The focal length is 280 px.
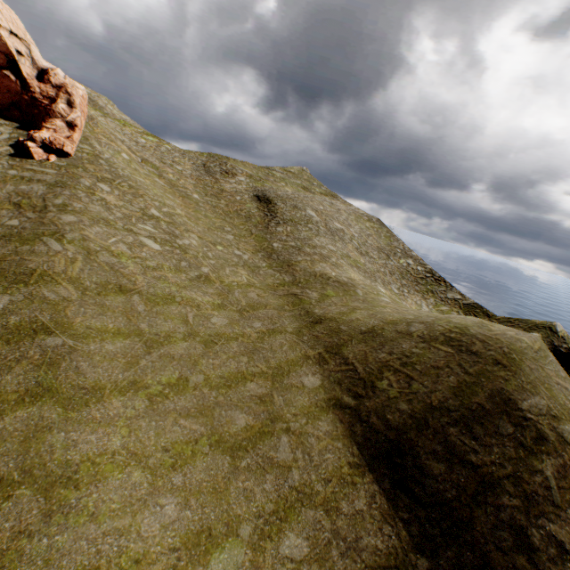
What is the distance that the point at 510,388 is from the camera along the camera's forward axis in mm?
13562

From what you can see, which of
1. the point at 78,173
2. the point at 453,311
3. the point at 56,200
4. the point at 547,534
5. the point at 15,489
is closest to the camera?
the point at 15,489

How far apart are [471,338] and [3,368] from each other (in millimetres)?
22276

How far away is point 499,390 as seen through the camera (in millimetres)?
13516

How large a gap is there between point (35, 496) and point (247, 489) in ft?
22.5

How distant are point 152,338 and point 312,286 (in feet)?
45.8

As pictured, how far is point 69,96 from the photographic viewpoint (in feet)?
81.2

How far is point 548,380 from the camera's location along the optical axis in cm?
1454

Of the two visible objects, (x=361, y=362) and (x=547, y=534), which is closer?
(x=547, y=534)

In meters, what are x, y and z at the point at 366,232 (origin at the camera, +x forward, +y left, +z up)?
(45.97, -13.14, 8.40)

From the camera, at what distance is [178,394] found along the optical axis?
13383mm

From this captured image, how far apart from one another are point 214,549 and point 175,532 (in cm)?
145

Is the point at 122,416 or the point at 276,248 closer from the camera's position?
the point at 122,416

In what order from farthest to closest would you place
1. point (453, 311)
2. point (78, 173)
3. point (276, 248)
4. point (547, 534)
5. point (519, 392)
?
1. point (453, 311)
2. point (276, 248)
3. point (78, 173)
4. point (519, 392)
5. point (547, 534)

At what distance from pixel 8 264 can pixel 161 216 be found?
11.7 metres

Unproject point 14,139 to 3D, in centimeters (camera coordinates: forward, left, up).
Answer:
(2209, 2095, 1129)

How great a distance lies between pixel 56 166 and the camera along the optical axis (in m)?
21.5

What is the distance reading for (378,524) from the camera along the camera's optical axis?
1094cm

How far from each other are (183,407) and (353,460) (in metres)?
7.99

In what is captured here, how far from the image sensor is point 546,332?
100 feet

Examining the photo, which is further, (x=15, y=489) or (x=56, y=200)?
(x=56, y=200)

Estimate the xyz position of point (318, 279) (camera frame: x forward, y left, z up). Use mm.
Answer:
(26156, -3065, 531)

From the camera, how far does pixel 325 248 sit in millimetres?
33344
